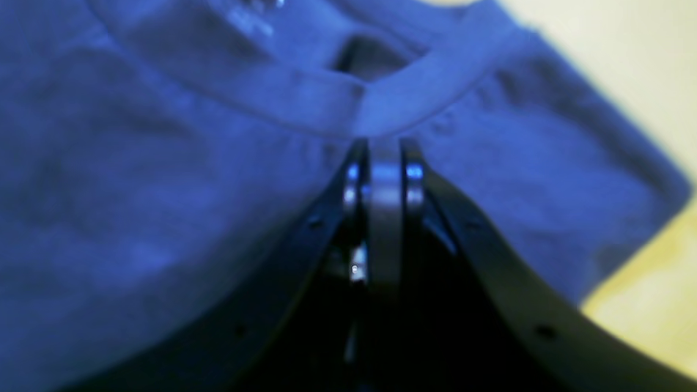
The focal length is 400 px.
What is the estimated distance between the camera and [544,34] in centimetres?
14.4

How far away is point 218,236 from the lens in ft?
0.446

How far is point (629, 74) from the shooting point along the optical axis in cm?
13.8

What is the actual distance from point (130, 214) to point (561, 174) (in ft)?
0.462

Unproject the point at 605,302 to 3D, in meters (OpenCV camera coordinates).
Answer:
(0.080, 0.033, 0.119)

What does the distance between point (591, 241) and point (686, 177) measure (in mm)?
45

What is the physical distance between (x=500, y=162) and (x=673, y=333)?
7.4cm

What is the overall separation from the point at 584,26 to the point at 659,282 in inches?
3.84

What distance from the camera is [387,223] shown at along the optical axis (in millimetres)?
93

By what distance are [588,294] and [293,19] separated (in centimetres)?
13.3

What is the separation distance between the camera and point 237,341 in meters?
0.056

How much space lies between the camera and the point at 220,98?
142 mm

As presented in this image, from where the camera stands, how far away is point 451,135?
0.130 meters

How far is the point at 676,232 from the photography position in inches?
4.82

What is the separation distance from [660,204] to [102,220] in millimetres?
184

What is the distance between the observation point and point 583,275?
118 mm

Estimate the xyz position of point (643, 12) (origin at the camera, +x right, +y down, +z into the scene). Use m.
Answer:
(0.117, -0.073, 0.144)

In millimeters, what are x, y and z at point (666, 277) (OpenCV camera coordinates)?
(102, 26, 119)
